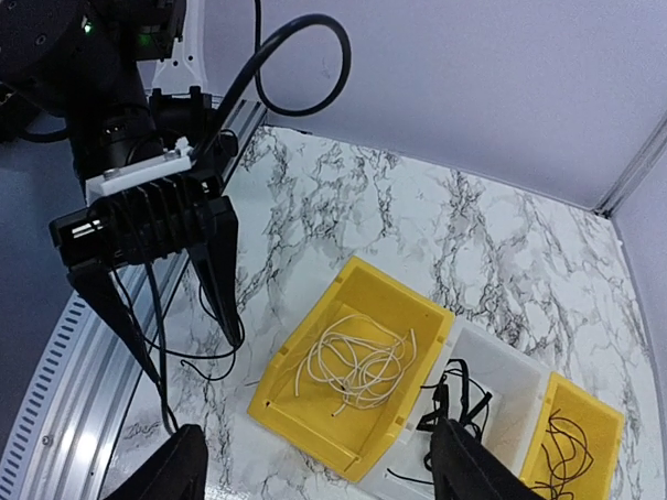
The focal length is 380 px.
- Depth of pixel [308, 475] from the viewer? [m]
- around 0.316 m
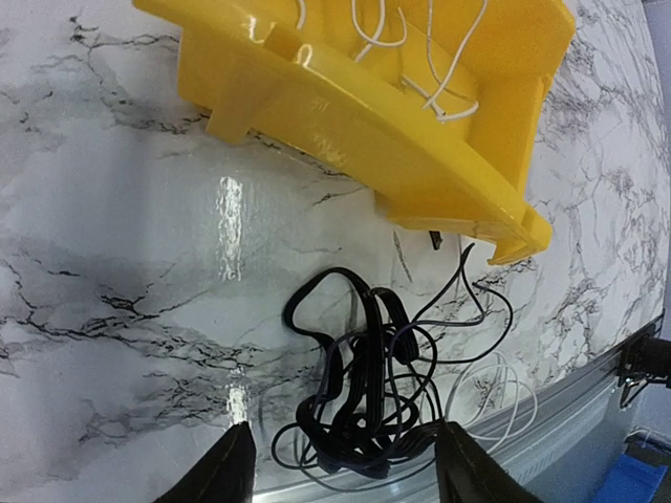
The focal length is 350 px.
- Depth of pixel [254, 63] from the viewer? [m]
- around 0.067 m
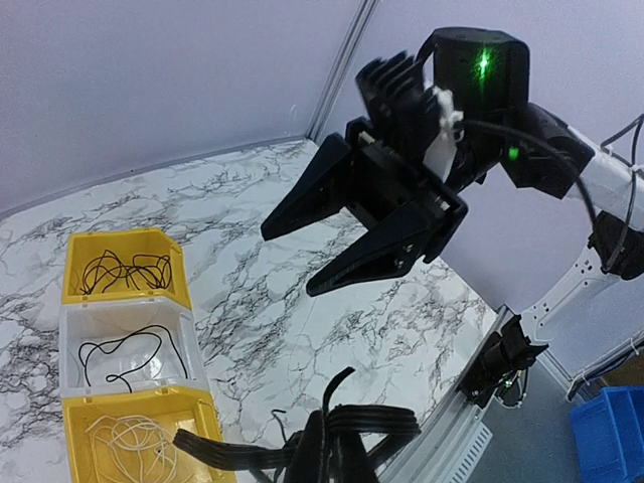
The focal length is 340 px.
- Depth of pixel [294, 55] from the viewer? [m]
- around 0.724 m
